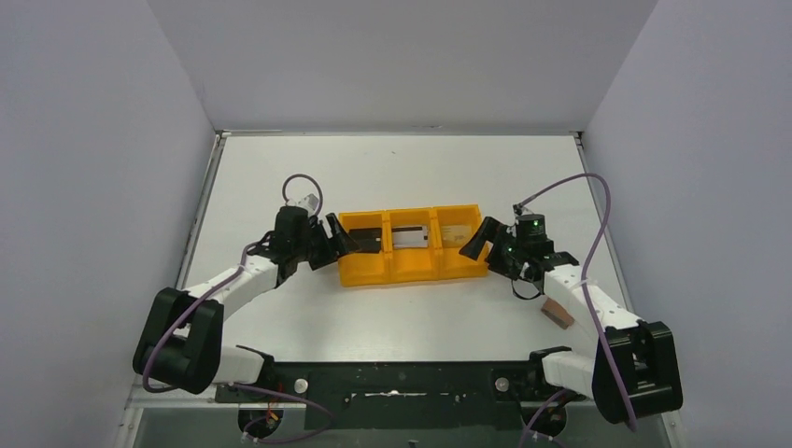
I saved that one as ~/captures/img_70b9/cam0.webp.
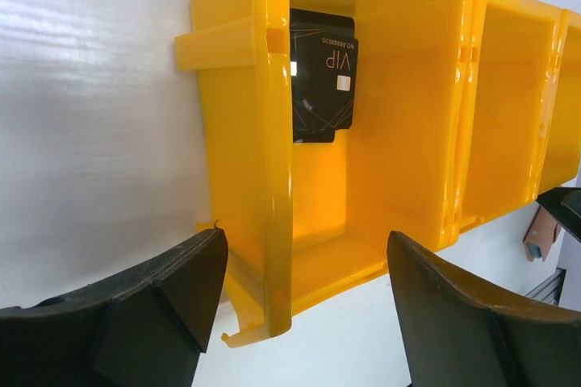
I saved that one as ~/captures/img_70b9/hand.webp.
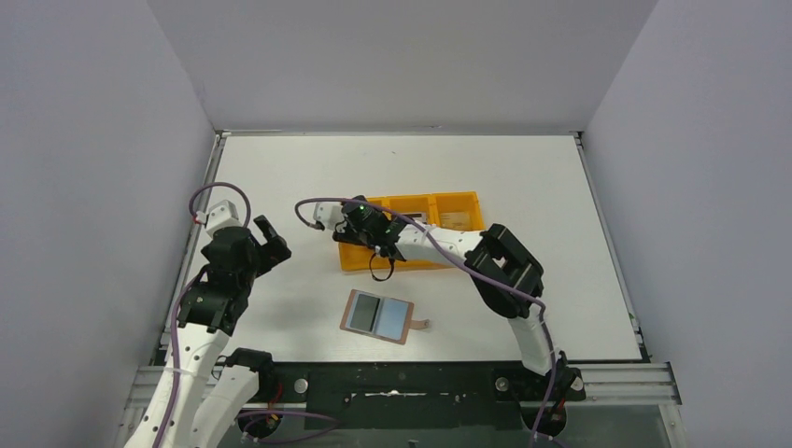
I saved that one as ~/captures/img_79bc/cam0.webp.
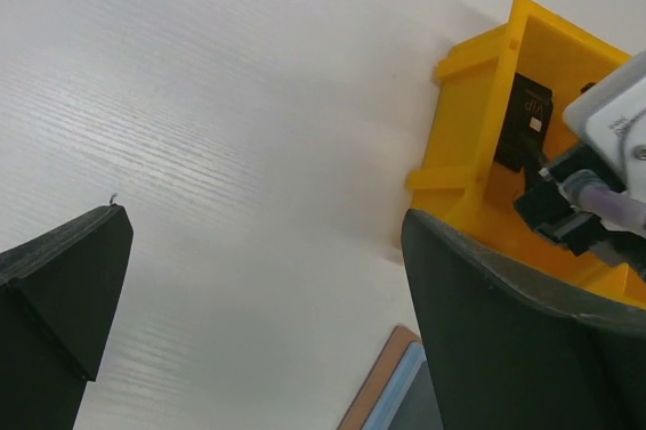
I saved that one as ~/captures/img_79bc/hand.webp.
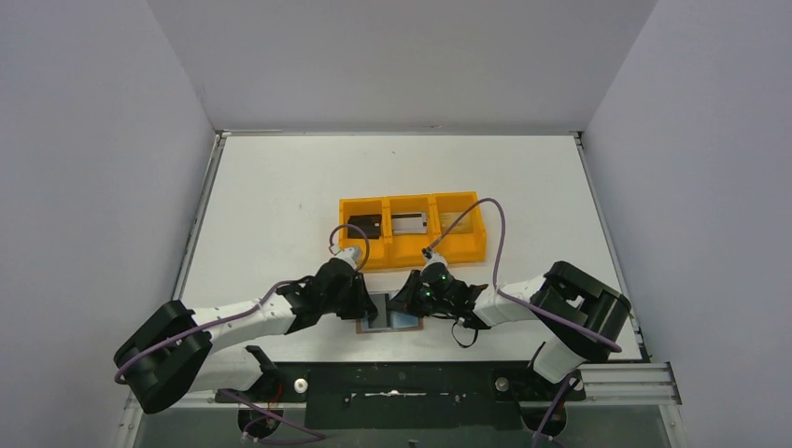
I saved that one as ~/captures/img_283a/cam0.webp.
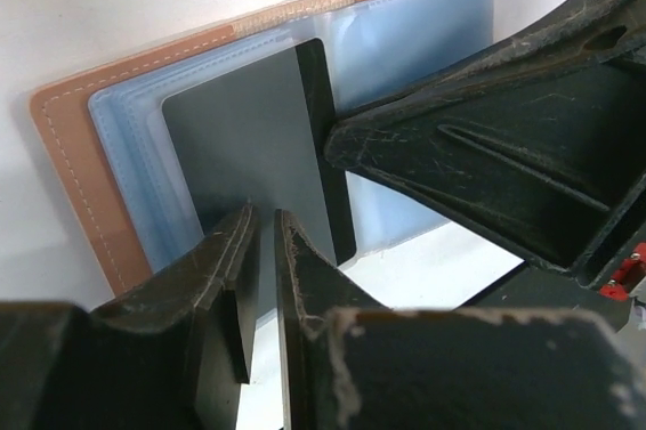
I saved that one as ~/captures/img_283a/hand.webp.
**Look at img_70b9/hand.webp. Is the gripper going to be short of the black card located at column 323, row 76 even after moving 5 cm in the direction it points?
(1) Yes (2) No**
1

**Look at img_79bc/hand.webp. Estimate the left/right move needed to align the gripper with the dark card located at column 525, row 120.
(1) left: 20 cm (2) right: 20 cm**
2

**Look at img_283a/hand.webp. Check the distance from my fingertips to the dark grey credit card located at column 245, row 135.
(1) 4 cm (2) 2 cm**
1

